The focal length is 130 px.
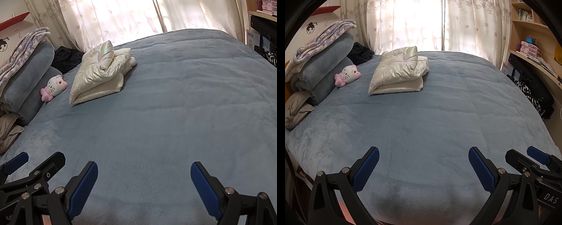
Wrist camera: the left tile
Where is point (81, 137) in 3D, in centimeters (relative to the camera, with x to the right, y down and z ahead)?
(-17.6, 7.4, 37.9)

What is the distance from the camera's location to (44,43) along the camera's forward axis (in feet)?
2.540

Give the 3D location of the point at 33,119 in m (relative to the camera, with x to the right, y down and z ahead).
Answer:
(-0.697, 0.021, 0.682)

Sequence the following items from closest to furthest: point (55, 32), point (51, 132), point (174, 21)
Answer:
point (51, 132) < point (174, 21) < point (55, 32)

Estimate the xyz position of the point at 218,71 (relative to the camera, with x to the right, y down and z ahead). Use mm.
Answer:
(294, -161, 417)

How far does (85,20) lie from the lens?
3.884 feet

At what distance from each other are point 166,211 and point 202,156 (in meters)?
0.120

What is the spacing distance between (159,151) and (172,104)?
14.7 centimetres

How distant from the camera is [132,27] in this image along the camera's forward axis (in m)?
1.232

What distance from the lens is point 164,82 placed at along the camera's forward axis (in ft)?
1.495

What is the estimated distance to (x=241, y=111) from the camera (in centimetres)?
26.0

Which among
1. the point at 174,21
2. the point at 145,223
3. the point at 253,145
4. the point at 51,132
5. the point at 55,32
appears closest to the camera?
the point at 145,223

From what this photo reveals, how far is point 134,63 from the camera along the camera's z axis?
0.647 metres

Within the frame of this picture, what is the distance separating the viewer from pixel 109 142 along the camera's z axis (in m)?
0.326

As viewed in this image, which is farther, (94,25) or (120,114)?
(94,25)

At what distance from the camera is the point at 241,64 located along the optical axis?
0.416m

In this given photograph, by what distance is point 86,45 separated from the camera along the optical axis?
1.412 metres

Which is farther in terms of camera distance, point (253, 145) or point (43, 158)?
point (43, 158)

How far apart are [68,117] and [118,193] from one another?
40.5cm

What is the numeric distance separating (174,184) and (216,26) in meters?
1.431

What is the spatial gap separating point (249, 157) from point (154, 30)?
1422mm

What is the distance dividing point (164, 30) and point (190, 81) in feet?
3.614

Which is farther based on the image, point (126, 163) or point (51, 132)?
point (51, 132)
